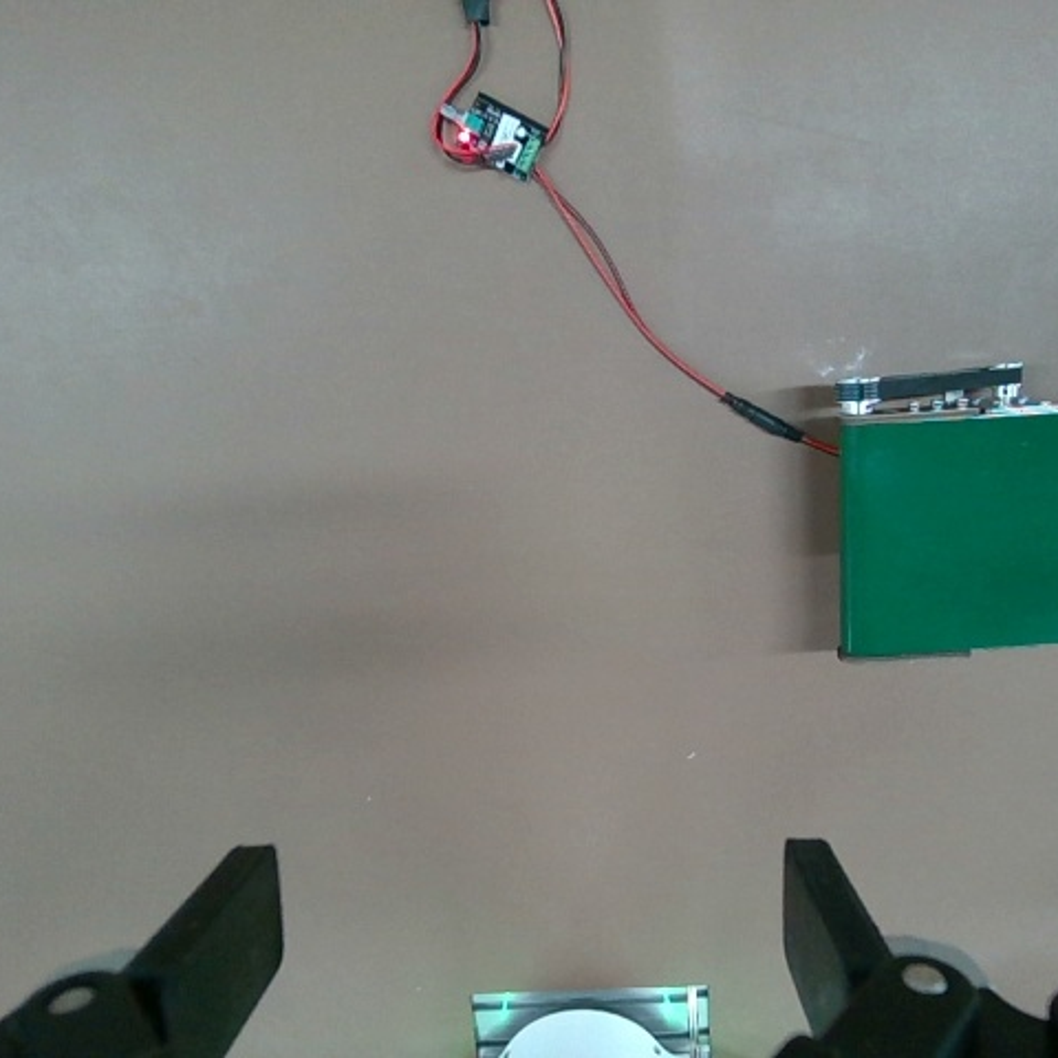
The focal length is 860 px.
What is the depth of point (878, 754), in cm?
63.8
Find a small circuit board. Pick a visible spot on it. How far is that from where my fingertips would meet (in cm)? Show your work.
Where the fingertips would meet: at (537, 861), depth ≈ 16.4 cm
Small circuit board: at (512, 137), depth ≈ 52.6 cm
Ahead = object depth - fingertip depth = 52.6 - 16.4 = 36.2 cm
Right of the fingertips ≈ -3.8 cm
Down from the fingertips ≈ -31.0 cm
Total distance = sqrt(ahead^2 + right^2 + down^2) = sqrt(36.2^2 + (-3.8)^2 + (-31.0)^2) = 47.8 cm
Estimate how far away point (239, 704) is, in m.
0.639
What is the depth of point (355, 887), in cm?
67.8
